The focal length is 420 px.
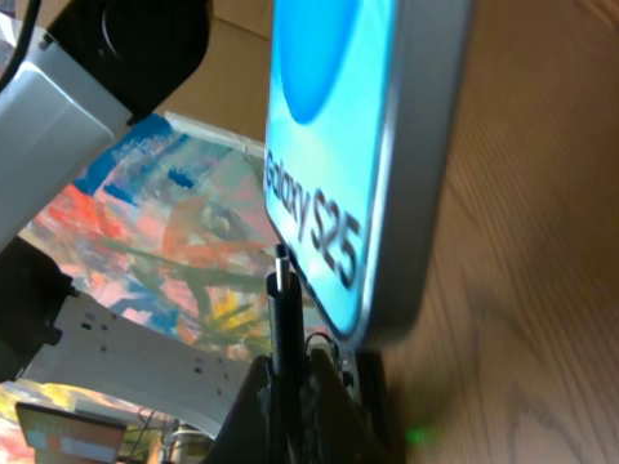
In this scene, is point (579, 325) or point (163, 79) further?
point (579, 325)

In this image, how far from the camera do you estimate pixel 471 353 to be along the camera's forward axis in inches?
15.06

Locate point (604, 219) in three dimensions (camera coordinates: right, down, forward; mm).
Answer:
(206, -9, 308)

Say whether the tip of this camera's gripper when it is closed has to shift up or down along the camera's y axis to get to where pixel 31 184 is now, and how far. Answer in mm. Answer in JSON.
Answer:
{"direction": "up", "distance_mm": 60}

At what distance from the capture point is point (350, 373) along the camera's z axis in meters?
0.503

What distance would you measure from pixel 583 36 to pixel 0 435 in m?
2.546

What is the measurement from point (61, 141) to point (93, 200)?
81.3cm

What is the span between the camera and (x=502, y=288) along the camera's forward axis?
0.373 m

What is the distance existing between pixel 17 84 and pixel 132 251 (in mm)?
933

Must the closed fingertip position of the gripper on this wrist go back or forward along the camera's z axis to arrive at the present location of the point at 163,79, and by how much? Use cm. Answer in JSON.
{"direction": "forward", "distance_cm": 10.0}

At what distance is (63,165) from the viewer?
0.700 feet

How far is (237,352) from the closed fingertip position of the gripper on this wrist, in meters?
1.394

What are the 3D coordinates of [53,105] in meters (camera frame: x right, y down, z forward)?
(-0.122, -0.061, 0.190)

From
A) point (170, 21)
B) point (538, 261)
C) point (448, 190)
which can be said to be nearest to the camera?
point (170, 21)

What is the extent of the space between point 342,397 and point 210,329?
51.79 inches

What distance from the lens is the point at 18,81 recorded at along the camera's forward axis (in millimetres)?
182

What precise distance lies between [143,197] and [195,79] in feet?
1.058

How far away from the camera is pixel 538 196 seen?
1.194 ft

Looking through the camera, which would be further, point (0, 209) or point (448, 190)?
point (448, 190)

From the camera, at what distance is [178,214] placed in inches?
38.04

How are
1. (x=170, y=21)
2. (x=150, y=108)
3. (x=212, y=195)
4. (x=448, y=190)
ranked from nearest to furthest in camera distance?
(x=170, y=21) → (x=150, y=108) → (x=448, y=190) → (x=212, y=195)

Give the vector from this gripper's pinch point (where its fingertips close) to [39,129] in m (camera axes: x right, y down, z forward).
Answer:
(-0.126, -0.085, 0.101)

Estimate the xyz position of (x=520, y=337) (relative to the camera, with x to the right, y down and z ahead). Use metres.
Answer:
(0.165, 0.083, 0.343)

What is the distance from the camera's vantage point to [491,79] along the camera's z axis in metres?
0.457

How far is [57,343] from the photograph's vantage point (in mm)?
300

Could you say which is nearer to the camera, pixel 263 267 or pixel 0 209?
pixel 0 209

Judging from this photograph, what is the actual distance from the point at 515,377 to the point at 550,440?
0.158 ft
